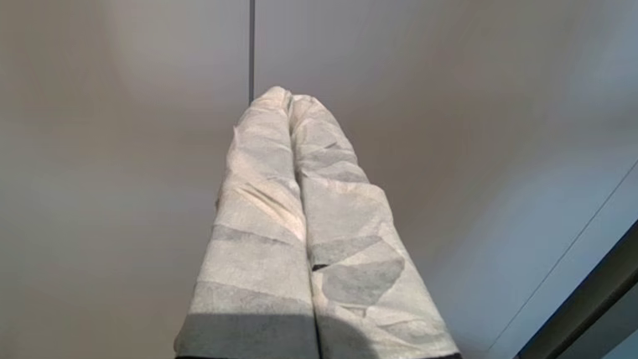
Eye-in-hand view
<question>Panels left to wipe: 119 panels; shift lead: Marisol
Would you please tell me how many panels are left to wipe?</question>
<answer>119 panels</answer>
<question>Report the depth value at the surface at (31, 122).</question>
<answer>Its depth is about 516 mm.</answer>
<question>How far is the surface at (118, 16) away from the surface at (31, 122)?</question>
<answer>Roughly 164 mm.</answer>
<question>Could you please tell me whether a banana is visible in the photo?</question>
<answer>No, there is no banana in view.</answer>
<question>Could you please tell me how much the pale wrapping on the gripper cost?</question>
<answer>Can't tell from the photo.</answer>
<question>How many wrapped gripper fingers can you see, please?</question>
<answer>There are two wrapped gripper fingers.</answer>
